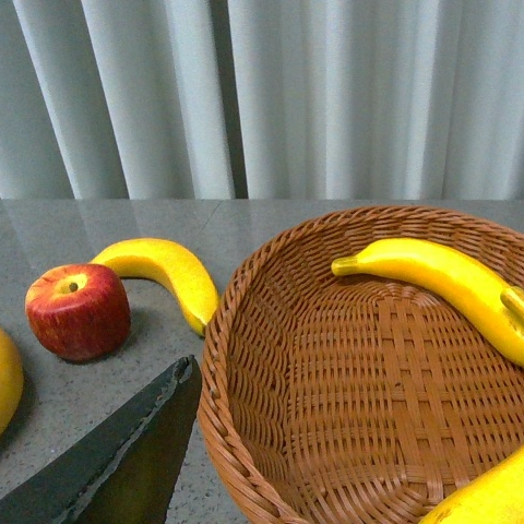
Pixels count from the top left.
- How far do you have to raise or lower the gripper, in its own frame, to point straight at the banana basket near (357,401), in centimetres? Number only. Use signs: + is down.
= 14.9
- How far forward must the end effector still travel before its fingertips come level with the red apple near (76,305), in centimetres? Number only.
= 17.6
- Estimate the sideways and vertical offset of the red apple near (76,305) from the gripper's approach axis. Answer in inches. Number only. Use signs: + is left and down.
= 7.4, 4.2
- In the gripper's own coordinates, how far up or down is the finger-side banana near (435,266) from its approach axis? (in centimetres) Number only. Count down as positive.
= 11.4
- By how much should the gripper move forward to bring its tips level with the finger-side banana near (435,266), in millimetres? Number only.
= 243
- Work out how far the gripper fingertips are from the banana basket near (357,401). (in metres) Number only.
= 0.195
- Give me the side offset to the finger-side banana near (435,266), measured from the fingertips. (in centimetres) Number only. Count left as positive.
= -8.1
